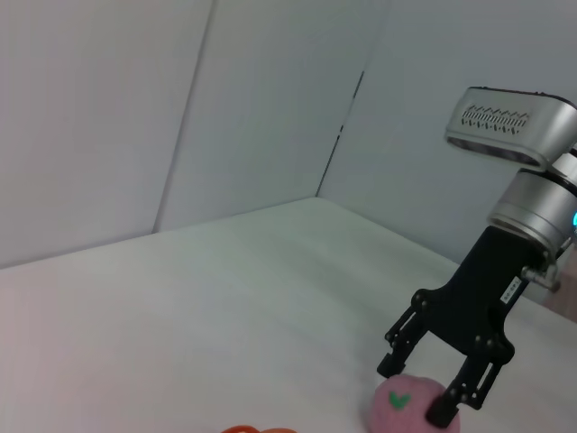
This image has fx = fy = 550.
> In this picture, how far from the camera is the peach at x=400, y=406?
37.1 cm
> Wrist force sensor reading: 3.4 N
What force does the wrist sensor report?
The wrist sensor reports a force of 3.4 N.
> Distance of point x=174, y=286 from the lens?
50.5 cm
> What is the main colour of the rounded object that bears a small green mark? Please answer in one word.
Pink
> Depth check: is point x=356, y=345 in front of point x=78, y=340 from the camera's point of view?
No
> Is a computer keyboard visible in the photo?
No, it is not.
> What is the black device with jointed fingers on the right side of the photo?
It is a robotic gripper.
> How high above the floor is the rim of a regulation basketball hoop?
The rim of a regulation basketball hoop is about 3.05 metres above the floor.
